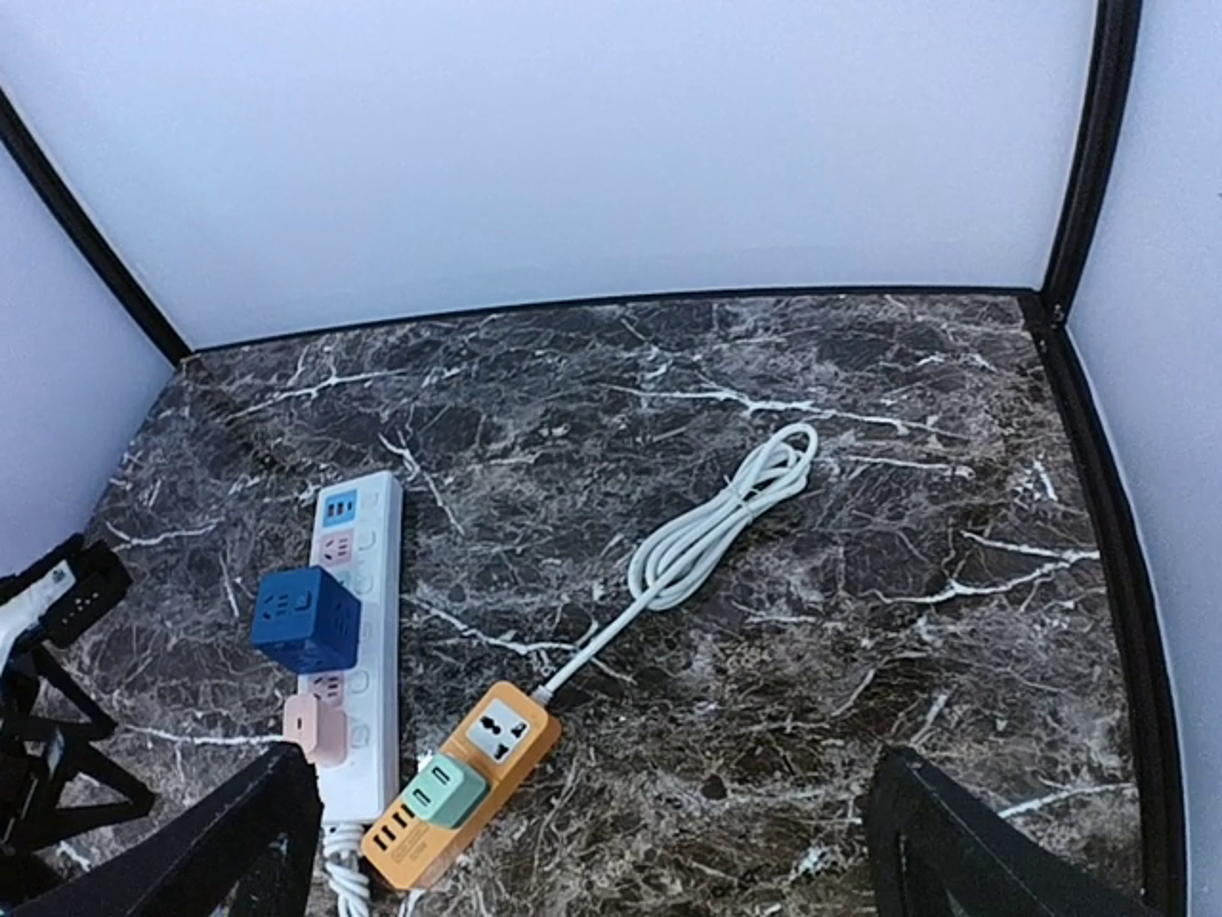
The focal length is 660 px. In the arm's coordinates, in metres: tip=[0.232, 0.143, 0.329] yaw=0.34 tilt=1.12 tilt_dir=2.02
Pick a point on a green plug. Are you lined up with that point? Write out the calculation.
Green plug: at (443, 793)
Spot straight below the gripper: (711, 865)
Error right in the picture ~ -0.145 m
Error up in the picture ~ 0.040 m
Picture right, in the arm's axes = (cos(yaw), sin(yaw)) = (cos(0.34), sin(0.34)) = (0.943, 0.333)
Picture up, in the arm's axes = (-sin(yaw), cos(yaw)) = (-0.333, 0.943)
Move = error right * picture right + error up * picture up = -0.145 * (0.943, 0.333) + 0.040 * (-0.333, 0.943) = (-0.150, -0.011) m
New position = tip + move = (0.232, 0.143) + (-0.150, -0.011) = (0.082, 0.132) m
Length of the move = sqrt((-0.150)**2 + (-0.011)**2) = 0.150 m
Lined up (within 0.02 m)? 0.150 >= 0.02, so no
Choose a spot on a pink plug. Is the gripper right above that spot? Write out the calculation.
Pink plug: at (316, 725)
Spot straight below the gripper: (711, 865)
Error right in the picture ~ -0.246 m
Error up in the picture ~ 0.081 m
Picture right, in the arm's axes = (cos(yaw), sin(yaw)) = (cos(0.34), sin(0.34)) = (0.943, 0.333)
Picture up, in the arm's axes = (-sin(yaw), cos(yaw)) = (-0.333, 0.943)
Move = error right * picture right + error up * picture up = -0.246 * (0.943, 0.333) + 0.081 * (-0.333, 0.943) = (-0.259, -0.006) m
New position = tip + move = (0.232, 0.143) + (-0.259, -0.006) = (-0.027, 0.137) m
Length of the move = sqrt((-0.259)**2 + (-0.006)**2) = 0.259 m
Lined up (within 0.02 m)? 0.259 >= 0.02, so no
